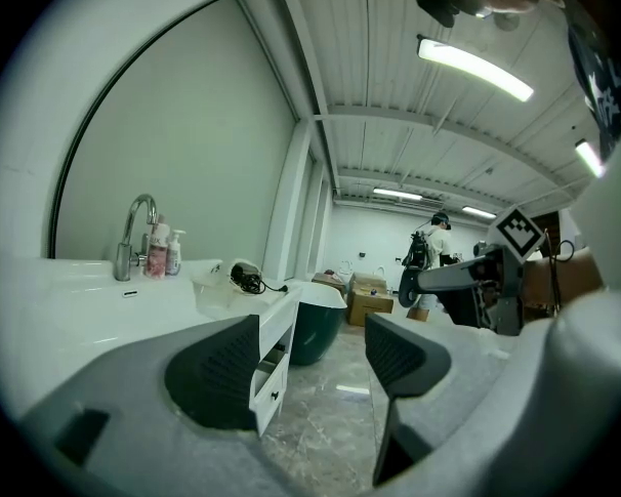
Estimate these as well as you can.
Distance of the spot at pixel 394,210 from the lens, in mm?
3956 mm
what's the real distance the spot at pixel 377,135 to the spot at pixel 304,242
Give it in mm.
2204 mm
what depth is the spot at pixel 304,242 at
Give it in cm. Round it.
265 cm
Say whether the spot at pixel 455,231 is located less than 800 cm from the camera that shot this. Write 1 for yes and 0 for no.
1
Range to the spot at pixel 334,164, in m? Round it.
2.90 m
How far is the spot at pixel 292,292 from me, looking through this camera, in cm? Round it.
59 cm
